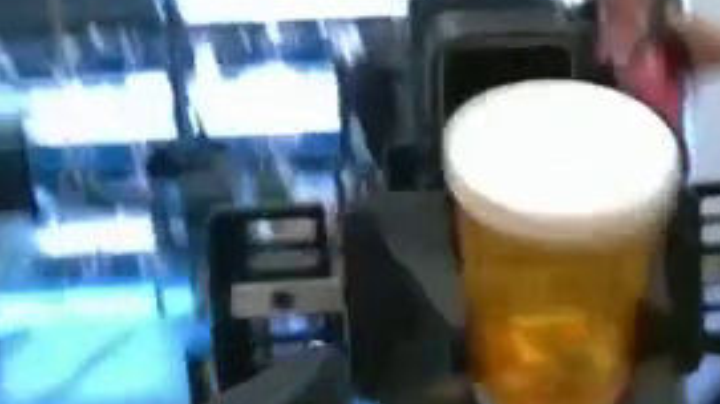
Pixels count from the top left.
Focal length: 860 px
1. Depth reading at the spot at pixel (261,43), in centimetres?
399.8 cm
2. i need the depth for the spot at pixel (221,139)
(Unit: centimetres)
401.8 cm
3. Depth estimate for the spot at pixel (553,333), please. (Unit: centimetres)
16.0 cm
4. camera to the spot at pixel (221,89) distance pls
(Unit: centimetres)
401.6 cm
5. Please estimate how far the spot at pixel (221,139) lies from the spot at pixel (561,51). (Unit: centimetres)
381.8 cm
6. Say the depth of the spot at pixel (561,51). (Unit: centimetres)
26.3 cm
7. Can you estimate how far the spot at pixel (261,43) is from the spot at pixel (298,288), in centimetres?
383.0 cm
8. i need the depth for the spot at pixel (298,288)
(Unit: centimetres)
25.9 cm
